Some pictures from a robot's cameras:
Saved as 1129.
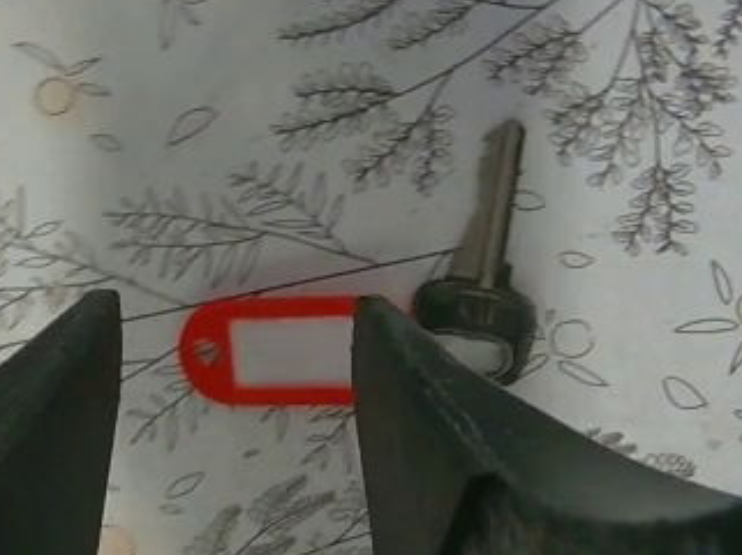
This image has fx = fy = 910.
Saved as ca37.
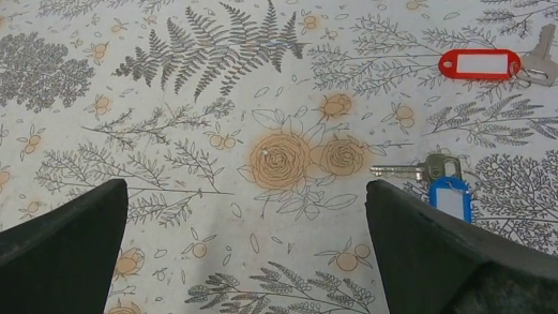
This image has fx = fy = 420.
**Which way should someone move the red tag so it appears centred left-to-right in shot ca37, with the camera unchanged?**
left

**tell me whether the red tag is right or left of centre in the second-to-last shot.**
left

